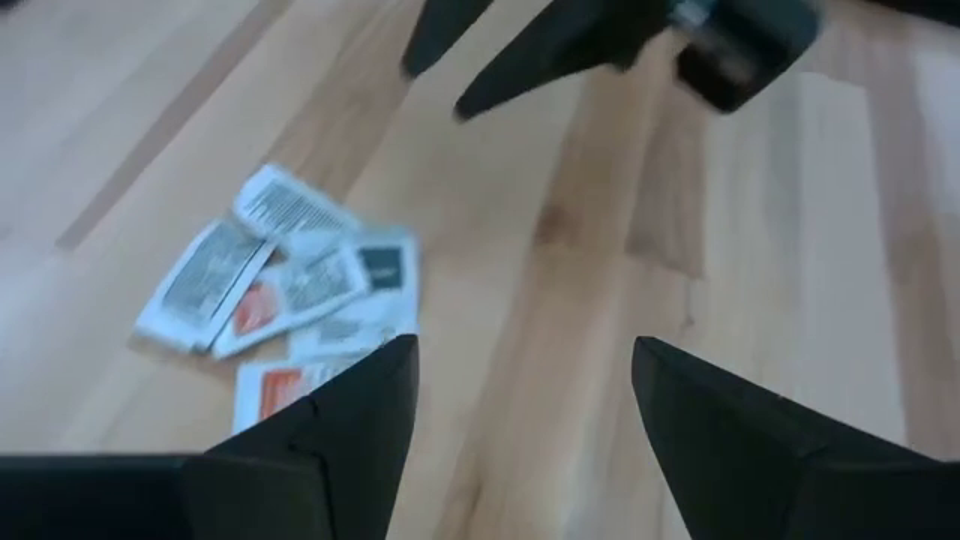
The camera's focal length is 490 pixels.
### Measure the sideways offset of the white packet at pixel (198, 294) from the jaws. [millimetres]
It's 122 millimetres to the left.

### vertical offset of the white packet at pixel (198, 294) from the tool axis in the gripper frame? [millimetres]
You'd move 20 millimetres down.

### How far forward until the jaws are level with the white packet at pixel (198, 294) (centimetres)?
7.9 centimetres.

